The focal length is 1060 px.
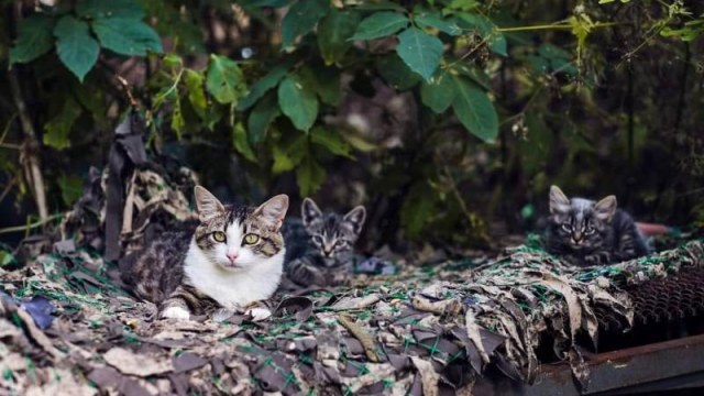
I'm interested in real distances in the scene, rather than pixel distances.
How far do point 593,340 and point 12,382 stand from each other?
6.47ft

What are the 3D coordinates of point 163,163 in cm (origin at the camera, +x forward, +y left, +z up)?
(511, 91, 17)

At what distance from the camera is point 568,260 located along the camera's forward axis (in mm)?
4922

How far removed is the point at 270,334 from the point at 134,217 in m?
1.74

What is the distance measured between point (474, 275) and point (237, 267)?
3.43 feet

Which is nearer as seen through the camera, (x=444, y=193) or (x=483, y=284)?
(x=483, y=284)

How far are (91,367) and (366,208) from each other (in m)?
3.46

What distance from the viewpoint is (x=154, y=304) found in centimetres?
414

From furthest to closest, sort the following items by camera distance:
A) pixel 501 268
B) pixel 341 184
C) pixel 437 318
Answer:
1. pixel 341 184
2. pixel 501 268
3. pixel 437 318

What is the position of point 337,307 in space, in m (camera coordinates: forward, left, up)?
(3.77, 0.05, -0.39)

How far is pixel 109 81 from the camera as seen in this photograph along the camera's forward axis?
5555 millimetres

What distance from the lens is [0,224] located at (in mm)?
5812

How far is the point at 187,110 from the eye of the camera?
527 cm

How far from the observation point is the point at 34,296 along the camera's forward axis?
3.47 metres

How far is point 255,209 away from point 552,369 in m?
1.35

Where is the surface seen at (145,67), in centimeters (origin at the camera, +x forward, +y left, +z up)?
(607, 118, 75)

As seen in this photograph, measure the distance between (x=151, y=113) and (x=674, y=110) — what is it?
2889 millimetres

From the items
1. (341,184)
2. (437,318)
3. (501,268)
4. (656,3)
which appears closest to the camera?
(437,318)

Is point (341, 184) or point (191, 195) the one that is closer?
point (191, 195)

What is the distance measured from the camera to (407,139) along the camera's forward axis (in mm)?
6133

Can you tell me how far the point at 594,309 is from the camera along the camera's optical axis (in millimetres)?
3846

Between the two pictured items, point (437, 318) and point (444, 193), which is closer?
point (437, 318)

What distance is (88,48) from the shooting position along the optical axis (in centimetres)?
459
